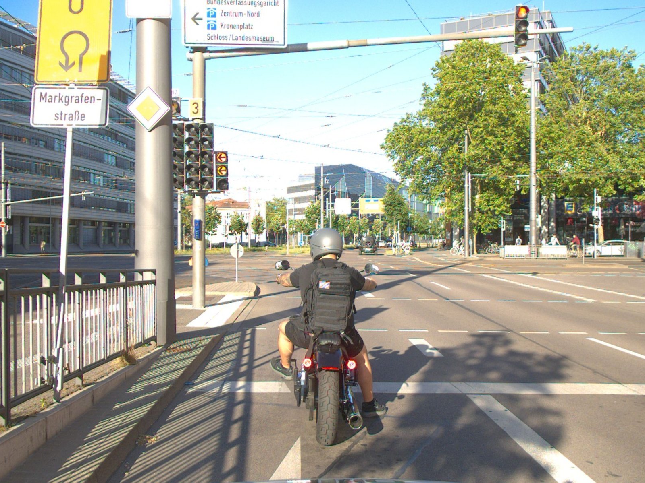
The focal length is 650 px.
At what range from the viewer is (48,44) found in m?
5.21

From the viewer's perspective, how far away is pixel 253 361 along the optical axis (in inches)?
320

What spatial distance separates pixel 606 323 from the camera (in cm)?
1253

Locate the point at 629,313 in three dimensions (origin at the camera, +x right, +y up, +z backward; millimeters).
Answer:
(6772, -1510, -14401)

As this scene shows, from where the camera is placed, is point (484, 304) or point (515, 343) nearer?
point (515, 343)

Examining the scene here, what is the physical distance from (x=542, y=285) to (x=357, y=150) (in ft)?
46.1

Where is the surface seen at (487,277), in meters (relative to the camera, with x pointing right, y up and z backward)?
(6.49, -1.37, -25.72)

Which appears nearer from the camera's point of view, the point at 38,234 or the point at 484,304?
the point at 484,304

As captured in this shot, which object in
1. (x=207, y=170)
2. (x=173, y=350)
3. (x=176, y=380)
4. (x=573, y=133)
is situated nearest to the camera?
(x=176, y=380)

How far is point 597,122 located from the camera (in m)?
62.4

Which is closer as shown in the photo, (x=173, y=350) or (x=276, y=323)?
(x=173, y=350)

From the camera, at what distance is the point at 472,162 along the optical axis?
63617 mm

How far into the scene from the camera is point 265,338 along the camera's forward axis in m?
9.94

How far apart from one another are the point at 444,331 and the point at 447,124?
53.4 m

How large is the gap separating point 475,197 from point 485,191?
3.75ft

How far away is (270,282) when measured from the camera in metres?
22.2

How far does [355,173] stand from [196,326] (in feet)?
108

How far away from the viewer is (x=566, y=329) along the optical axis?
1145 centimetres

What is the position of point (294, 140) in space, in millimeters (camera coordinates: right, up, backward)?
(-1385, 4747, -32090)

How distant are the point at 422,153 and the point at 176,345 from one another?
5582 centimetres

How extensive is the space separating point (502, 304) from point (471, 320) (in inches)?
146

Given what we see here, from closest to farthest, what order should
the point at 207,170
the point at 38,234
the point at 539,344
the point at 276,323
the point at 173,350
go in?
the point at 173,350 → the point at 539,344 → the point at 276,323 → the point at 207,170 → the point at 38,234

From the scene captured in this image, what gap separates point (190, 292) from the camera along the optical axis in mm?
17042
